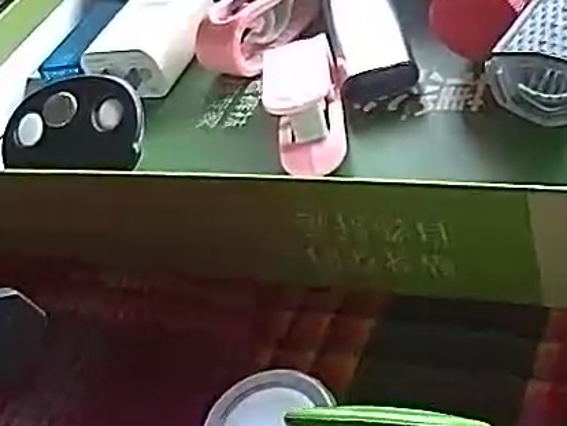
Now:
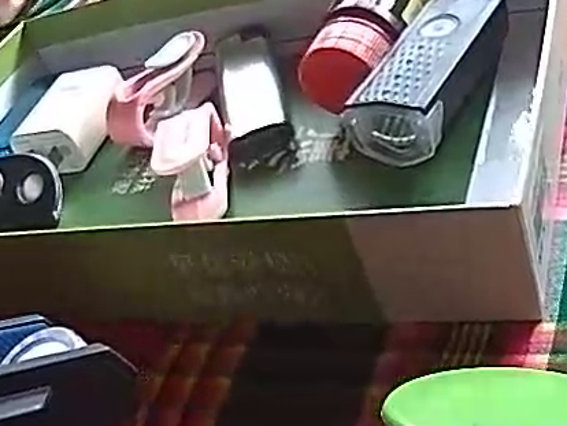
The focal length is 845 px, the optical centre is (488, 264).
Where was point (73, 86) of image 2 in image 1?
[157, 2]
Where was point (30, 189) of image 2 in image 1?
[108, 116]
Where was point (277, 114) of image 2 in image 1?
[399, 53]
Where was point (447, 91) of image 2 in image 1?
out of view
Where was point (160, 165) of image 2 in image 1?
[274, 102]
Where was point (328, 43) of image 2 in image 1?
out of view
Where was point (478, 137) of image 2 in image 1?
out of view
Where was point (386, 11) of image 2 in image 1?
out of view
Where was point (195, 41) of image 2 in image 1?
out of view
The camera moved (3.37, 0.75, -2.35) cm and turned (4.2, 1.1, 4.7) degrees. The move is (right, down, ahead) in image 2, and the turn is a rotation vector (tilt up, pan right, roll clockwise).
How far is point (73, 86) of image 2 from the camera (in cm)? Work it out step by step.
Match in image 1: (157, 2)
Lens distortion: too large to triangulate
Depth by eye ≈ 28.5 cm
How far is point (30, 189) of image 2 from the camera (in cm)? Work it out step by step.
Match in image 1: (108, 116)
Lens distortion: too large to triangulate
Depth by eye ≈ 24.7 cm
